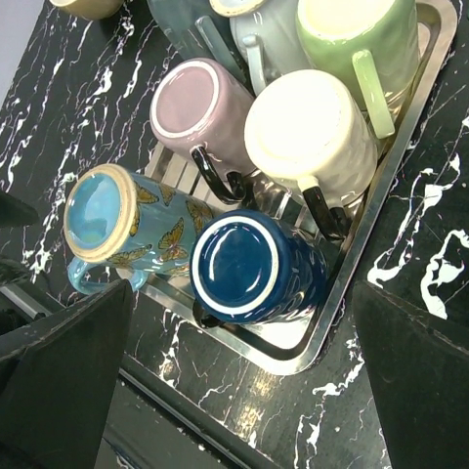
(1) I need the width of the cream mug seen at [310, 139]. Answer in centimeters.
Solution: roughly 7.2 centimeters
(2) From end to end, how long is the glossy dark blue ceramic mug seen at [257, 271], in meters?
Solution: Maybe 0.112 meters.
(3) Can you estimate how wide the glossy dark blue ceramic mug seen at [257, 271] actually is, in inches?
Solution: Around 3.1 inches, I'd say.
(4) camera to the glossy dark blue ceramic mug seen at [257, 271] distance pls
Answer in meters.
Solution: I'd say 0.265 meters.
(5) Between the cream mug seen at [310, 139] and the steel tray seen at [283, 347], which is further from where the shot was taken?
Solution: The steel tray is more distant.
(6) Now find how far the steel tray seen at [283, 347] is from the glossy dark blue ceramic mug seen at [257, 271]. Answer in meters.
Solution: About 0.101 meters apart.
